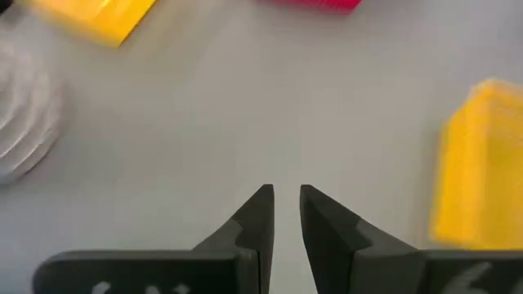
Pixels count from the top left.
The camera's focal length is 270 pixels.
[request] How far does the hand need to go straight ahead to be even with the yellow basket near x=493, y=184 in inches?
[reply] 6.5 inches
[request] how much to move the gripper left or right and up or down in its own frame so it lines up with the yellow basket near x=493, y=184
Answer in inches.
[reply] 9.6 inches to the right, 3.1 inches down
